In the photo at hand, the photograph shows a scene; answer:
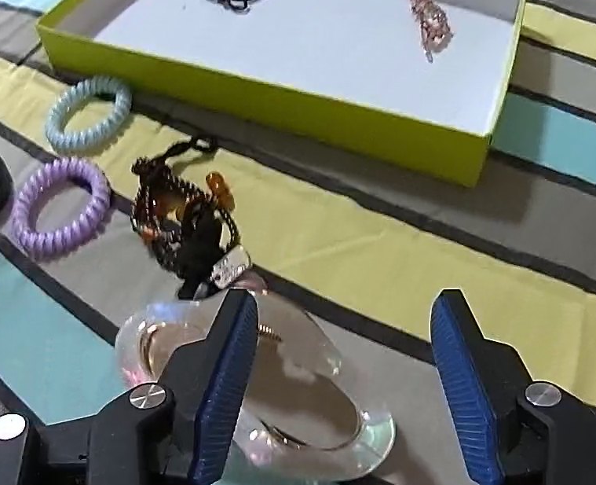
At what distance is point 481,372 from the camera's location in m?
0.086

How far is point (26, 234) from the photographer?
0.662 feet

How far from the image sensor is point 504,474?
2.61 inches

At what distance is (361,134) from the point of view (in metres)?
0.201

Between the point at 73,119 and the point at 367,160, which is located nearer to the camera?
the point at 367,160

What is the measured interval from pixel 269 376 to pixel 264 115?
5.01 inches

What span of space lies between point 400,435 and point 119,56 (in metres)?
0.221

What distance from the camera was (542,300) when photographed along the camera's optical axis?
17.0 centimetres

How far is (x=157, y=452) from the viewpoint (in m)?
0.074

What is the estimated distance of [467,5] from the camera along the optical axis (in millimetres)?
267

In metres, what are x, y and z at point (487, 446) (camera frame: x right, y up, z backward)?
(0.031, -0.035, -0.072)

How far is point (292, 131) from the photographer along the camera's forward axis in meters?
0.223

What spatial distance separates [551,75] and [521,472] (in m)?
0.239

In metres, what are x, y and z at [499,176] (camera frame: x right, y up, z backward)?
(0.090, 0.028, -0.202)

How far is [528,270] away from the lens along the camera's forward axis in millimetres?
177

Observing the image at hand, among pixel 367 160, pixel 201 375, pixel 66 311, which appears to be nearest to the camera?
pixel 201 375

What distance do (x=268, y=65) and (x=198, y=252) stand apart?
0.128m

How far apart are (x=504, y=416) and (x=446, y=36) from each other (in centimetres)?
24.0

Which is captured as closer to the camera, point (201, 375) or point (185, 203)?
point (201, 375)

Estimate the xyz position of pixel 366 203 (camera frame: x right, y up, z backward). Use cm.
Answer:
(2.9, 1.6, -20.2)

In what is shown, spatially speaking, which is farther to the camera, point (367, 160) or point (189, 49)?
point (189, 49)

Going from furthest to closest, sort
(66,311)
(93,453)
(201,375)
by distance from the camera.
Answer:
(66,311) → (201,375) → (93,453)

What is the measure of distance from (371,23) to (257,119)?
4.06 inches
